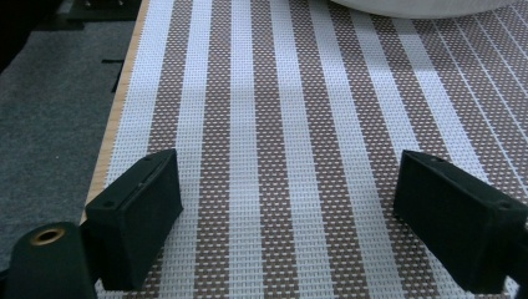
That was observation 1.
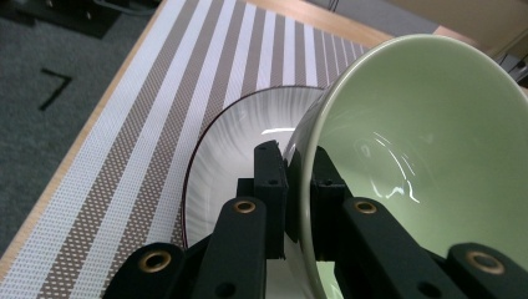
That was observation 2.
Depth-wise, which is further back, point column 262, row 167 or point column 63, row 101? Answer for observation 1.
point column 63, row 101
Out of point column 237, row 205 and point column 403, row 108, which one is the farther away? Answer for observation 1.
point column 403, row 108
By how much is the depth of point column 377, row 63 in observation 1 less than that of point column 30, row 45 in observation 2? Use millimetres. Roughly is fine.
809 millimetres
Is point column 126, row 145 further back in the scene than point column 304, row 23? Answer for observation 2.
no
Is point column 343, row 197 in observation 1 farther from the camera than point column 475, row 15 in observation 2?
no
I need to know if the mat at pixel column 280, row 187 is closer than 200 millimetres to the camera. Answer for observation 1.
yes
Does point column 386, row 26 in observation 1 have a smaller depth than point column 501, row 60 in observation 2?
yes
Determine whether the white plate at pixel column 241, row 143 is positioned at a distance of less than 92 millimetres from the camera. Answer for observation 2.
no
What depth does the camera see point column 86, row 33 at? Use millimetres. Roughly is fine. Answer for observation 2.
1050 millimetres
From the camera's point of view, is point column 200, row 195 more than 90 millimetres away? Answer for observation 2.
yes
